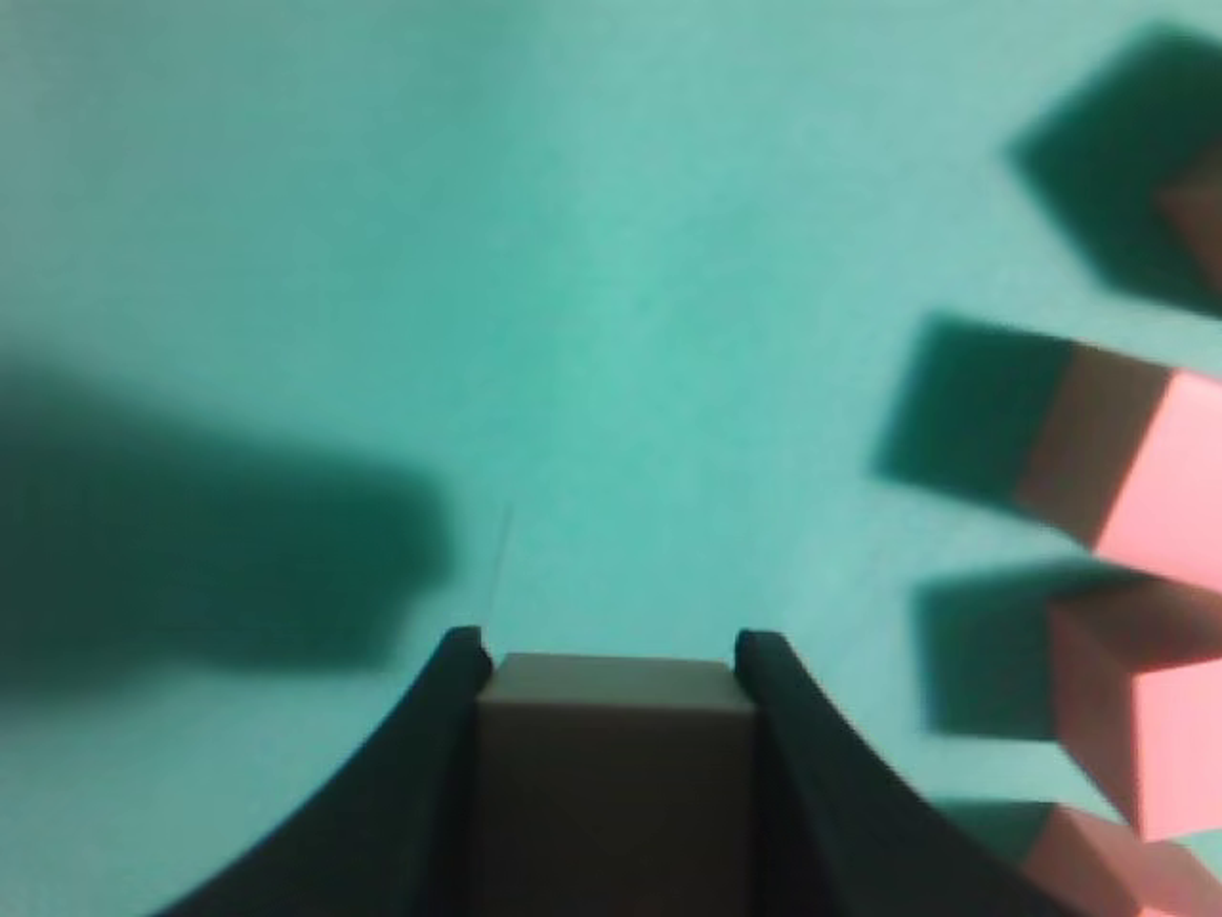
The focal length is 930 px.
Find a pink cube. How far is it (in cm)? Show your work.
Pixel: (1127, 457)
Endpoints: (1113, 559), (1168, 367)
Size in the image = sqrt((1168 - 1113)^2 + (559 - 367)^2) = 200 px
Real size ≈ 3.0 cm
Depth = focal length * real size / size in the image = 930 * 3.0 / 200 = 13.9 cm
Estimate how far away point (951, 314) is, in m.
0.164
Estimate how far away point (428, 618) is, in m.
0.175
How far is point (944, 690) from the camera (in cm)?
17.9
